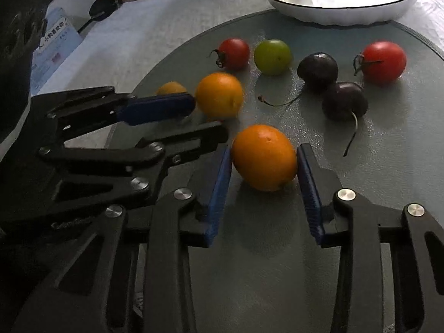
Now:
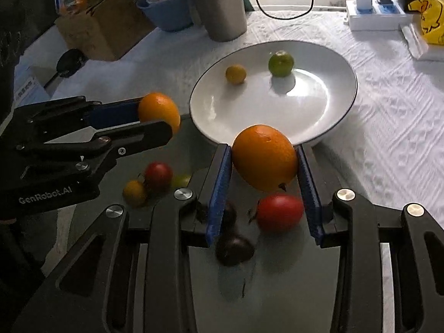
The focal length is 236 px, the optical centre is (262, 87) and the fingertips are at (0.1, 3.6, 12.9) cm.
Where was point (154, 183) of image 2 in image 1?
[230, 57]
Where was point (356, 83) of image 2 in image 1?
out of view
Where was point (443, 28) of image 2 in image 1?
out of view
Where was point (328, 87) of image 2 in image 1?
out of view
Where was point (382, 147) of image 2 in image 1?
out of view
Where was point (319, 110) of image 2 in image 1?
out of view
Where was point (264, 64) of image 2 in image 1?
out of view
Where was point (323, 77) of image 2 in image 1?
out of view
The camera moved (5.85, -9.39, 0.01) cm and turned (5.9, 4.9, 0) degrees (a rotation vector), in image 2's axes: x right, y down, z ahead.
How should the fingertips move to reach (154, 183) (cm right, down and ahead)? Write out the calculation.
Same point in image 1: (230, 57)
Lens distortion: too large to triangulate
Depth by eye: about 18.9 cm
Right of the camera: about -10.1 cm
Down from the camera: about 8.8 cm
Offset = (right, down, depth) - fingertips = (-10.1, 8.8, 18.9) - (0.1, 3.6, 12.9) = (-10.2, 5.2, 6.0) cm
Would closing now pinch that exact spot? no
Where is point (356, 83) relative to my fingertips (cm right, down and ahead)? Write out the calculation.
Same point in image 1: out of view, so can't triangulate
Depth by eye: about 21.7 cm
Right of the camera: about 9.1 cm
Down from the camera: about -0.4 cm
Offset = (right, down, depth) - fingertips = (9.1, -0.4, 21.7) - (0.1, 3.6, 12.9) = (9.0, -4.0, 8.8) cm
Would closing now pinch that exact spot? no
